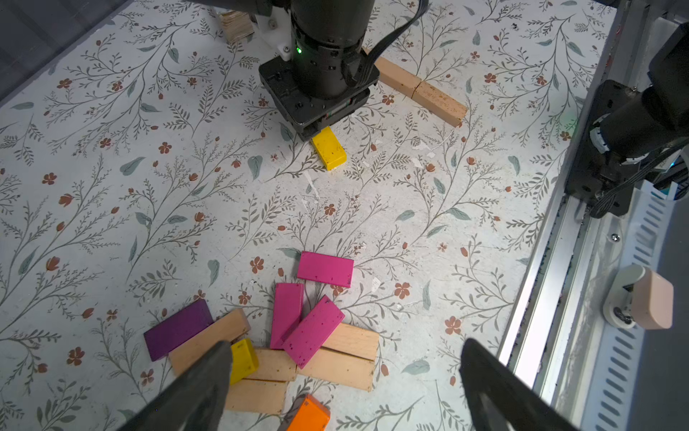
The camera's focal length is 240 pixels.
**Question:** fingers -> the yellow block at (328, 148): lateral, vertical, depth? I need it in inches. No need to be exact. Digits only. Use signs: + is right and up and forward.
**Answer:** (-1, 1, 10)

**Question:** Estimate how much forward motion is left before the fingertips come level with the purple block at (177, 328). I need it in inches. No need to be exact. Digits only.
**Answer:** 4

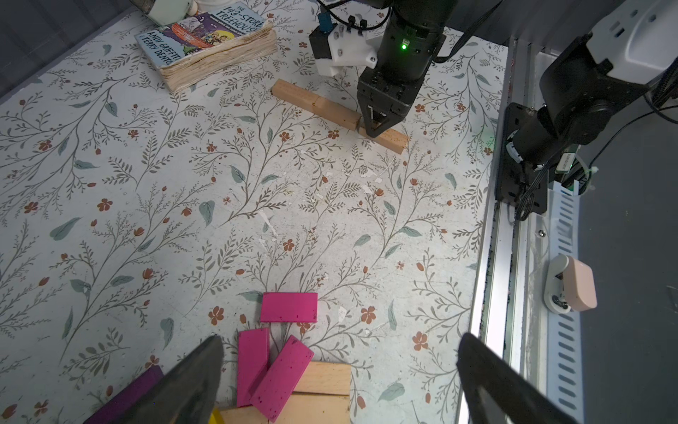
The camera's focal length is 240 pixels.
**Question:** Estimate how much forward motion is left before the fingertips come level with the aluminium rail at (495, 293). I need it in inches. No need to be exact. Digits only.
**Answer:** 6

